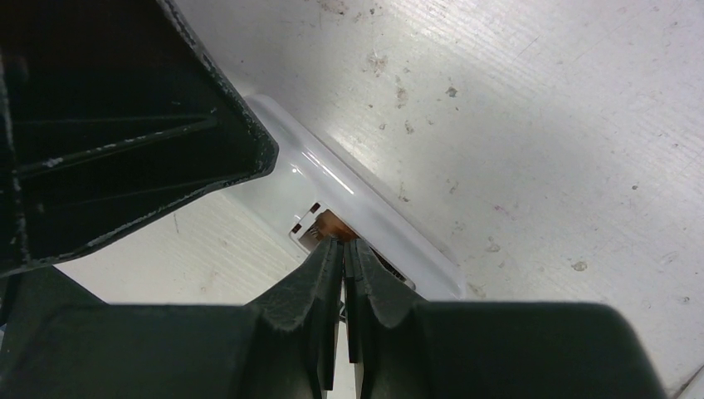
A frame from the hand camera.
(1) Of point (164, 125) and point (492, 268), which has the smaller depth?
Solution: Point (164, 125)
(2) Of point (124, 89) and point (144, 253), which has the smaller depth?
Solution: Point (124, 89)
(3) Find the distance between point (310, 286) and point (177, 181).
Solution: 4.9 centimetres
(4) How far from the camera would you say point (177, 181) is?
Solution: 10.3 centimetres
